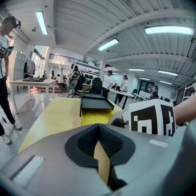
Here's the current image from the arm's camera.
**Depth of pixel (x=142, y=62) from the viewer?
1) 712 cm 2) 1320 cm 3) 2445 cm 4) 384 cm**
1

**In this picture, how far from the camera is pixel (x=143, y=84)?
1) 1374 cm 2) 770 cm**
1

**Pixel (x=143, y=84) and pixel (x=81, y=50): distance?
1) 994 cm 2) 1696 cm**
2

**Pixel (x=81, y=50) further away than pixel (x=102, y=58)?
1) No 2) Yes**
1

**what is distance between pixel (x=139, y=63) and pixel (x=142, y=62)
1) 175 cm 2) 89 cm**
2

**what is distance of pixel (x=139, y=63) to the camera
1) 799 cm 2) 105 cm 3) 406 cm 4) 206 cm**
1

